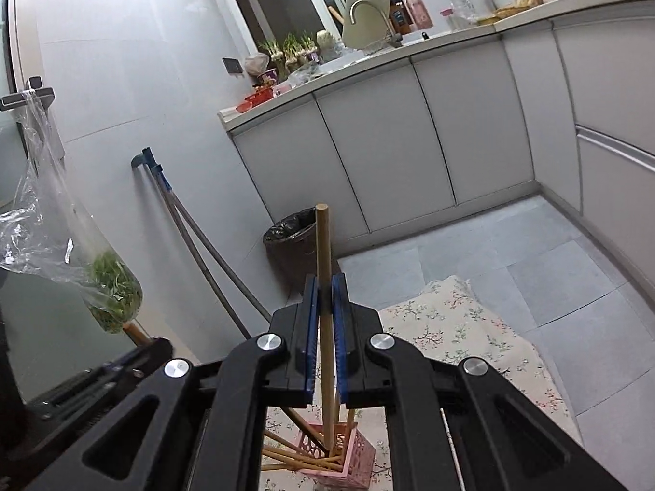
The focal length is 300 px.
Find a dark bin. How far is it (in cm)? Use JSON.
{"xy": [289, 241], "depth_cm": 109.1}
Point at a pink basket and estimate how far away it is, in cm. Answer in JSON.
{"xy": [359, 461], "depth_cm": 27.1}
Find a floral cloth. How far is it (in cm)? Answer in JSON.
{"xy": [445, 321], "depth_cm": 48.8}
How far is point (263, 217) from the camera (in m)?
1.294
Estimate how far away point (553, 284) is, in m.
0.699
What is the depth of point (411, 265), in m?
1.143
